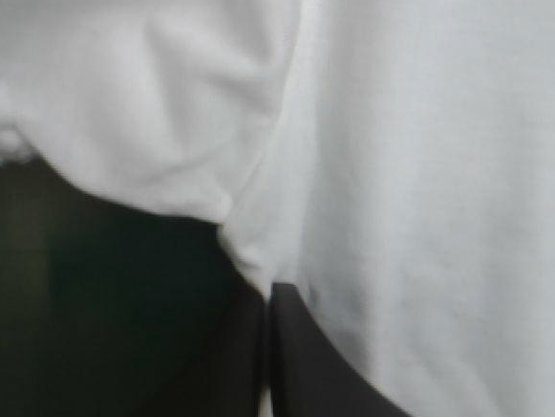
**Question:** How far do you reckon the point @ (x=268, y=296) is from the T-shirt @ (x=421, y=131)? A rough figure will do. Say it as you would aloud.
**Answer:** Two inches.

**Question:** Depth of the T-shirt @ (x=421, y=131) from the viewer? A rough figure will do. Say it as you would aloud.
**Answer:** Five inches.

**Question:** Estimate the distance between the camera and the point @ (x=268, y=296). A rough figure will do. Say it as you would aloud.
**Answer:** Four inches.

